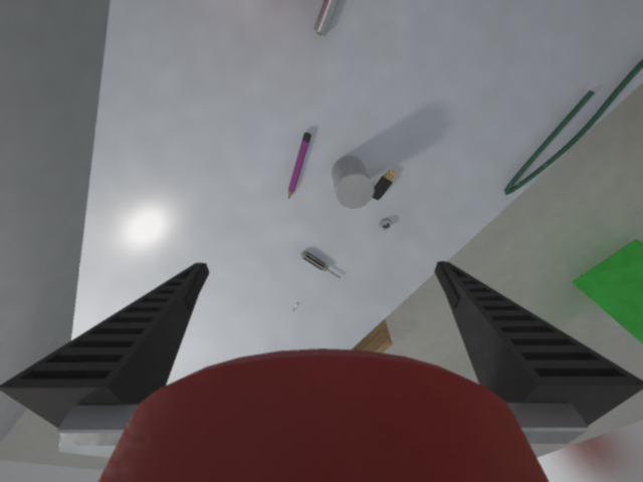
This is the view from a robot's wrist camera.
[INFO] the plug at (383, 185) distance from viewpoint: 0.37 m
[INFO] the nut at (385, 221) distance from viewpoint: 0.41 m
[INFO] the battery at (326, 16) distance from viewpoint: 0.26 m
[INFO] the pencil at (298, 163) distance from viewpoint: 0.35 m
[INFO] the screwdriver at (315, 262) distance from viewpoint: 0.44 m
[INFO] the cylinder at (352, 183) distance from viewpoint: 0.31 m
